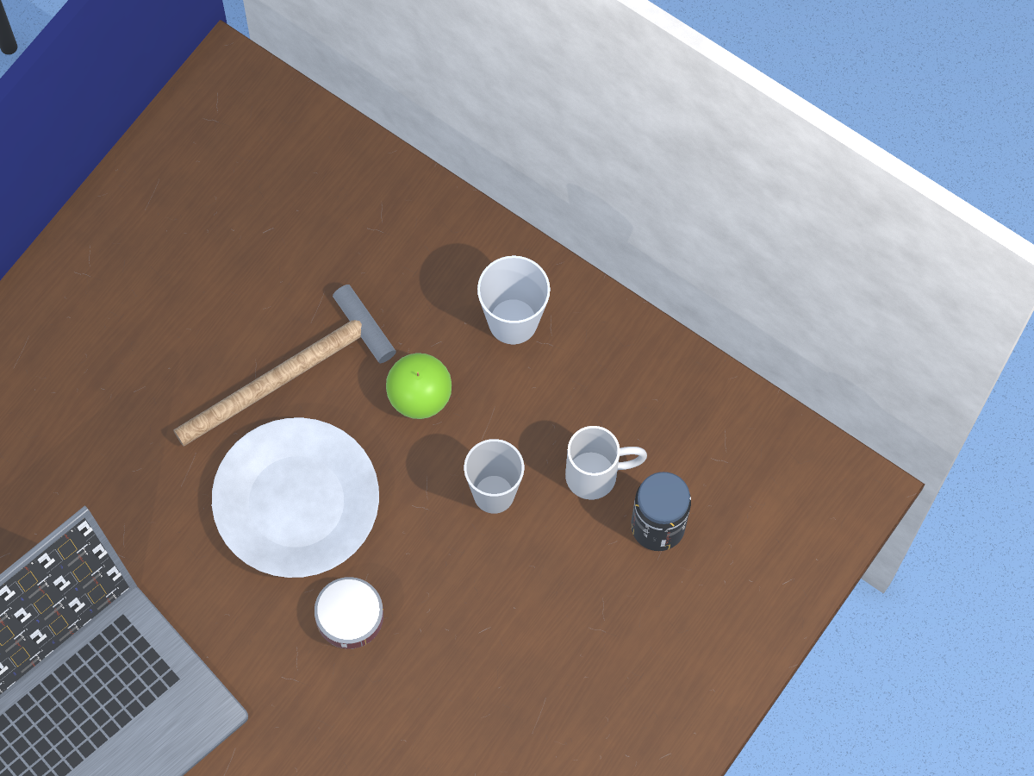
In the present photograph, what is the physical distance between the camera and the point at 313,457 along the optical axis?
3400mm

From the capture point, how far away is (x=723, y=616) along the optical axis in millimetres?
3340

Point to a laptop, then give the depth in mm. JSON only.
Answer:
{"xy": [98, 669], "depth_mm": 3295}

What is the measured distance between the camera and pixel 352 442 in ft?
11.116

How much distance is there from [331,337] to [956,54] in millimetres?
1442

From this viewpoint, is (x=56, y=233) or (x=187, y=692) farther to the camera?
(x=56, y=233)

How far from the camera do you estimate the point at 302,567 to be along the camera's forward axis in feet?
10.947

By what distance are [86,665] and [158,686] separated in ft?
0.308

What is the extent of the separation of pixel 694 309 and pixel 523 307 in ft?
0.861

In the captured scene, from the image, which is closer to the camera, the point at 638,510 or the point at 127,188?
the point at 638,510

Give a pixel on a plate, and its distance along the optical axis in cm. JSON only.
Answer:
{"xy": [295, 497], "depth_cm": 338.2}

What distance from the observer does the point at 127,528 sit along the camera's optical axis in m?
3.371

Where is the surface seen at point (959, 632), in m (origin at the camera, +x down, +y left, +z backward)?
(0.372, -0.674, -4.058)

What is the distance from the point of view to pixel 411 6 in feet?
10.997

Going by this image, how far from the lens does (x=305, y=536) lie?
3.365 m

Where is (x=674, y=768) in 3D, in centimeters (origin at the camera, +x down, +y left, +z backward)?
(46.7, -19.3, -327.3)

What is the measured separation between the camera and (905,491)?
11.147 ft

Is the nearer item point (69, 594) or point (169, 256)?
point (69, 594)

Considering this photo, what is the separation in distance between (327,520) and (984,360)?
0.846 m
